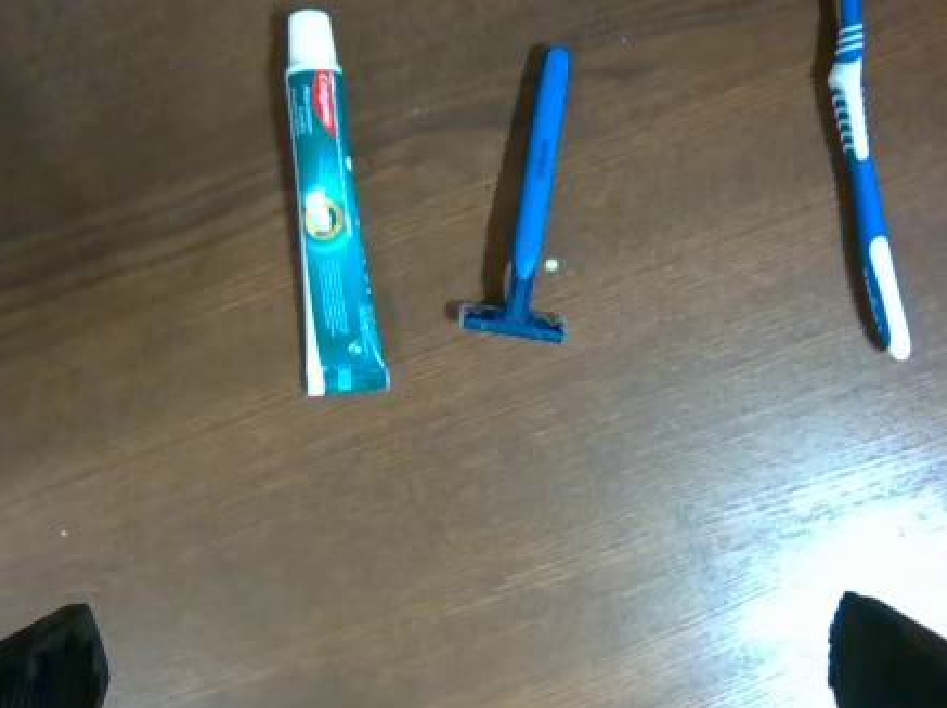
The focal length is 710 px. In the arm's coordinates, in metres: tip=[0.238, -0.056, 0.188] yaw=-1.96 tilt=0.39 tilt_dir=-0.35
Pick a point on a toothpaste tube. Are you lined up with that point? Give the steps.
Toothpaste tube: pixel (347, 369)
Where the gripper would land: (451, 451)
Offset right in the picture ≈ -0.041 m
Offset up in the picture ≈ 0.035 m
Picture right, in the arm's axes = (cos(yaw), sin(yaw)) = (cos(-1.96), sin(-1.96)) = (-0.379, -0.925)
Picture up, in the arm's axes = (-sin(yaw), cos(yaw)) = (0.925, -0.379)
Move = offset right × picture right + offset up × picture up = -0.041 × (-0.379, -0.925) + 0.035 × (0.925, -0.379) = (0.048, 0.025) m
Target = tip + move = (0.238, -0.056) + (0.048, 0.025) = (0.286, -0.031) m
Distance to move = √(0.048² + 0.025²) = 0.054 m
Lined up (within 0.02 m)? 0.054 ≥ 0.02, so no
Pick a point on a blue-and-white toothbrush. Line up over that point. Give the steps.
Blue-and-white toothbrush: pixel (848, 83)
Where the gripper would land: (451, 451)
Offset right in the picture ≈ 0.154 m
Offset up in the picture ≈ 0.146 m
Picture right, in the arm's axes = (cos(yaw), sin(yaw)) = (cos(-1.96), sin(-1.96)) = (-0.379, -0.925)
Picture up, in the arm's axes = (-sin(yaw), cos(yaw)) = (0.925, -0.379)
Move = offset right × picture right + offset up × picture up = 0.154 × (-0.379, -0.925) + 0.146 × (0.925, -0.379) = (0.077, -0.198) m
Target = tip + move = (0.238, -0.056) + (0.077, -0.198) = (0.315, -0.254) m
Distance to move = √(0.077² + (-0.198)²) = 0.212 m
Already lined up (within 0.02 m)? 0.212 ≥ 0.02, so no
